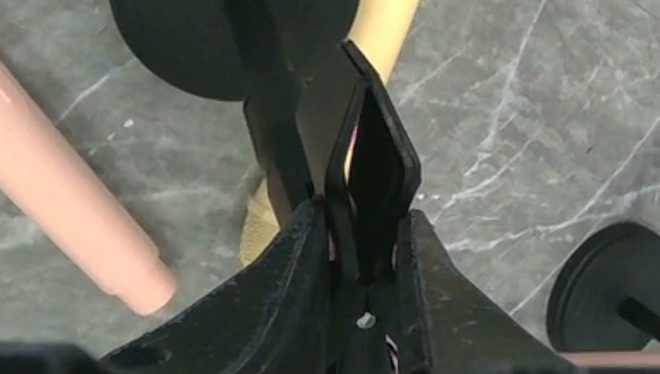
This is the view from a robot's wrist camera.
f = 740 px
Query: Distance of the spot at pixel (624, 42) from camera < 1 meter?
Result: yes
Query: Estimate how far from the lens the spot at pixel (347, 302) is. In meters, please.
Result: 0.139 meters
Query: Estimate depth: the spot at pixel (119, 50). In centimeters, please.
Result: 34.2 centimeters
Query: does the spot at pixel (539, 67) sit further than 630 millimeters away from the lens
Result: no
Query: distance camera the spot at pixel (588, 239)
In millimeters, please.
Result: 513 millimeters
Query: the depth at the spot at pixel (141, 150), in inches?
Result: 14.3 inches
